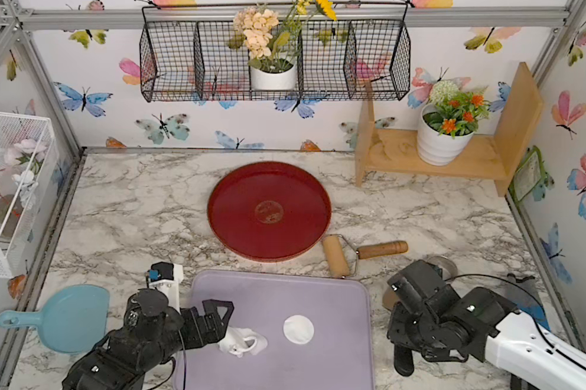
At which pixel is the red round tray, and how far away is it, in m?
(267, 210), 1.105 m
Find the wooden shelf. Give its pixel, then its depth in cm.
(395, 153), 113.0 cm
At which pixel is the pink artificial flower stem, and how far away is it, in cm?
(29, 151), 77.2 cm
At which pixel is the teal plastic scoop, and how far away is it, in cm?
(69, 319), 92.1 cm
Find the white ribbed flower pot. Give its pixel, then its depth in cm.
(435, 148), 105.9 cm
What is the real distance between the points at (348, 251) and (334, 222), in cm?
9.0
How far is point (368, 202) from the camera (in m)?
1.127
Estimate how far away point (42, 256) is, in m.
1.081
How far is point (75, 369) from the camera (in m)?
0.592
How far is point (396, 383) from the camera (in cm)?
84.6
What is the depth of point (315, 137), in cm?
123.1
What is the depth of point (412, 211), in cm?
110.5
